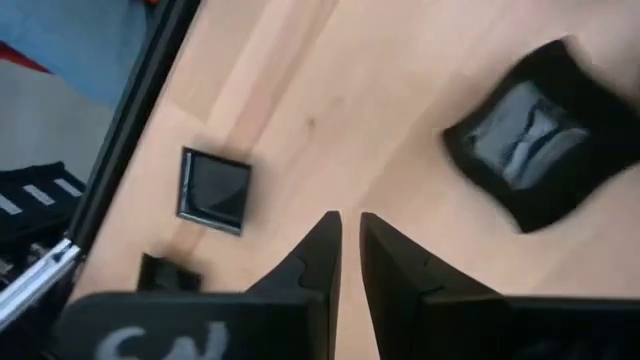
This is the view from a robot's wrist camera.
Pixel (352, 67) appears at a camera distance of 9.3 inches.
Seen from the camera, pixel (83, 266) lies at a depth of 12.9 inches.
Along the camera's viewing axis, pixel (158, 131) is 11.0 inches out.
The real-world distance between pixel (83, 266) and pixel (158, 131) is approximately 6.7 inches.
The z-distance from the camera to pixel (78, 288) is 13.1 inches.
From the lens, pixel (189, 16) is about 10.1 inches away.
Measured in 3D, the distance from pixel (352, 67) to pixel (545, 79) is 4.7 inches.
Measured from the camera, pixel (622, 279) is 8.9 inches away.
